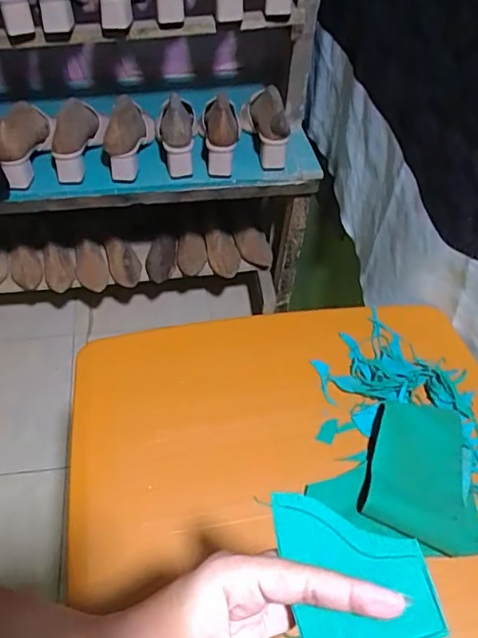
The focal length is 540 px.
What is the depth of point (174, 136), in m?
1.035
